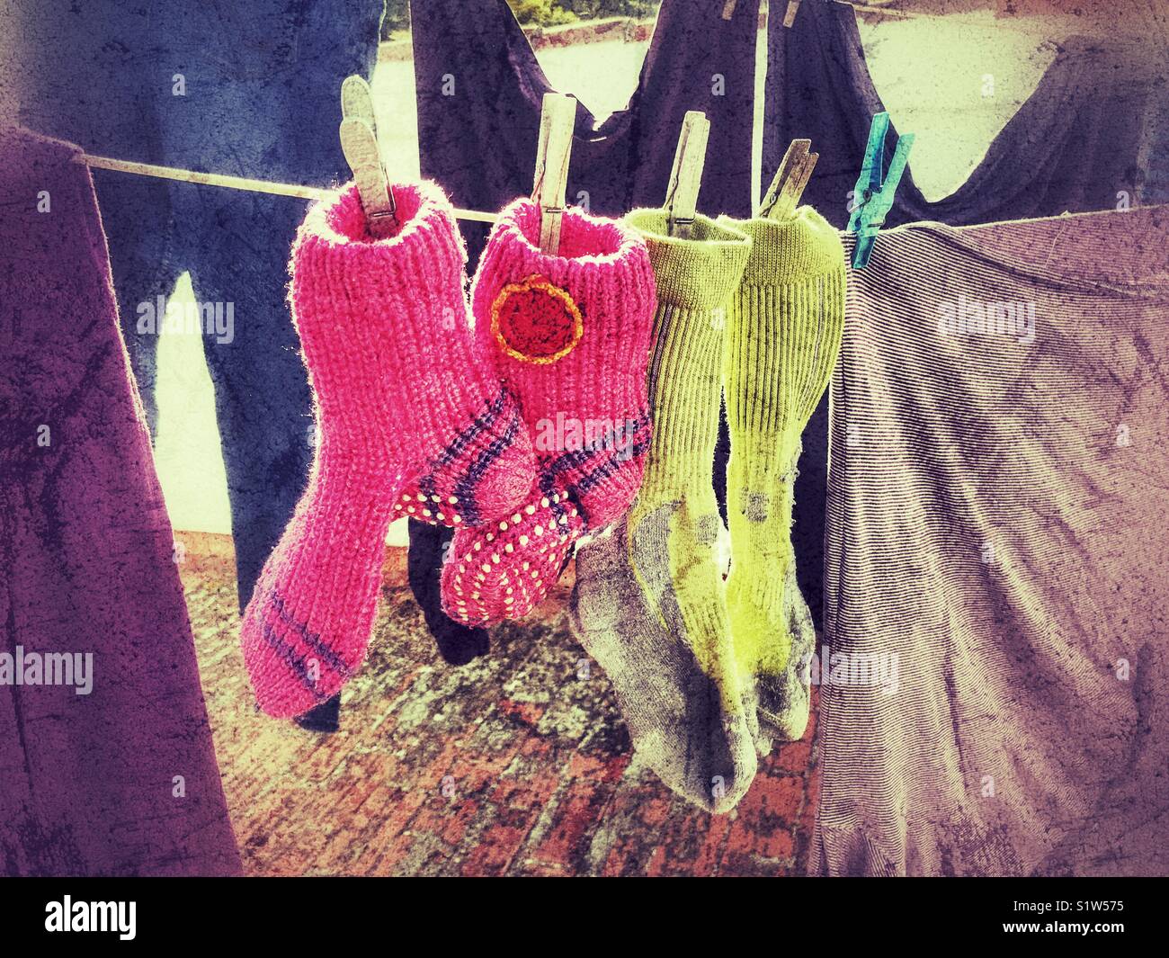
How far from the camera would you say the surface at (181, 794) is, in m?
0.555 meters.
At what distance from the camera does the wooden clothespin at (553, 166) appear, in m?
0.431 meters.
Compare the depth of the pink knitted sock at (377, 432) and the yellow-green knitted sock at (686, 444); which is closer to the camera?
The pink knitted sock.
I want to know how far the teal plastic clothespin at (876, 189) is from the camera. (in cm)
52.7 centimeters.
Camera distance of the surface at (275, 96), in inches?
22.9 inches.
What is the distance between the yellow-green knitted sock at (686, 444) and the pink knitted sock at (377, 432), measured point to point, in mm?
157 millimeters.
